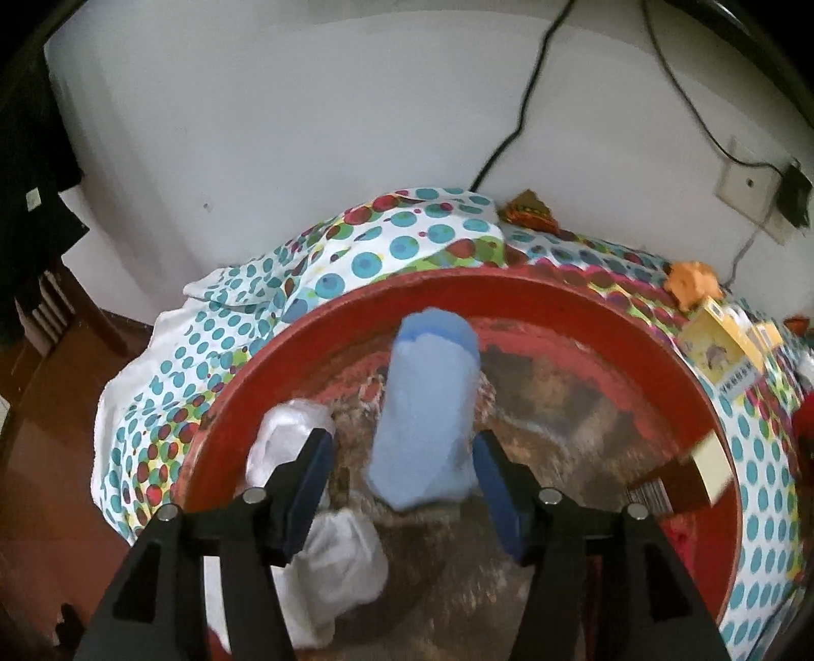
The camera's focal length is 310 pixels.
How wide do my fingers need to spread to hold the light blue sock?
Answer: About 4.3 centimetres.
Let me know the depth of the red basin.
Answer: About 20.6 centimetres.
